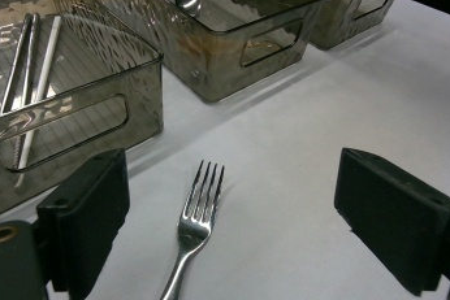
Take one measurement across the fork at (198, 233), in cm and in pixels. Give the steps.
Real size: about 2.2 cm
Edges: (178, 228), (210, 236)
Size in pixels = sqrt((210 - 178)^2 + (236 - 228)^2) = 33 px
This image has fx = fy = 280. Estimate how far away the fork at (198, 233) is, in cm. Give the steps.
Distance from the camera = focal length * real size / size in pixels = 280 * 2.2 / 33 = 18.7 cm
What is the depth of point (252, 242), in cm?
19.2
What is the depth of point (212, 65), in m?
0.243
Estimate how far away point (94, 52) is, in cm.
31.1
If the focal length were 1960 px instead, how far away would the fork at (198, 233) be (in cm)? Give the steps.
Distance from the camera = focal length * real size / size in pixels = 1960 * 2.2 / 33 = 130.7 cm
